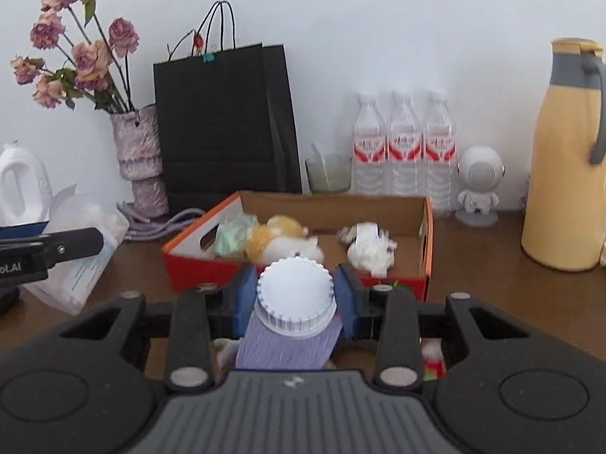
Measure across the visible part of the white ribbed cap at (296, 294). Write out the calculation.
True size: about 3.0 cm
Edges: (292, 337), (301, 257)
Size in pixels = sqrt((301 - 292)^2 + (337 - 257)^2) = 81 px
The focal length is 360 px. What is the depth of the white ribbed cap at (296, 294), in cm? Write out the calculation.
Depth = focal length * true size / size in pixels = 360 * 3.0 / 81 = 13.3 cm
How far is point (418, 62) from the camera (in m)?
0.574
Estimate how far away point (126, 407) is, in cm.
4.4
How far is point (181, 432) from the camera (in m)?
0.041
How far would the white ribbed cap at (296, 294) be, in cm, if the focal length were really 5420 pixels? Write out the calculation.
Depth = focal length * true size / size in pixels = 5420 * 3.0 / 81 = 200.7 cm
